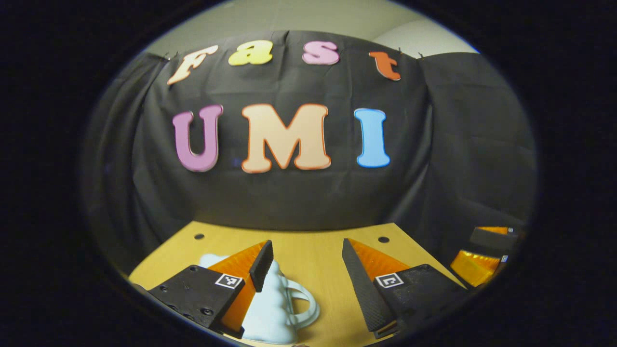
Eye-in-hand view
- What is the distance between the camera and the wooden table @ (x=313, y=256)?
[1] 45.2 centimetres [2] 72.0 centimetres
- 1
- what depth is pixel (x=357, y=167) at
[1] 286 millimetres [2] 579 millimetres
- 2
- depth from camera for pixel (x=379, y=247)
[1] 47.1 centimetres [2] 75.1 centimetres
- 1
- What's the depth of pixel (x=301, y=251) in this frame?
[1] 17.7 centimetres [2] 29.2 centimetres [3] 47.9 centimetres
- 3
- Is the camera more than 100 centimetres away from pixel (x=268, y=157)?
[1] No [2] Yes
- 1
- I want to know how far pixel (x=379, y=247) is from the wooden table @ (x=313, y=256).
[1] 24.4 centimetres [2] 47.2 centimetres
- 1
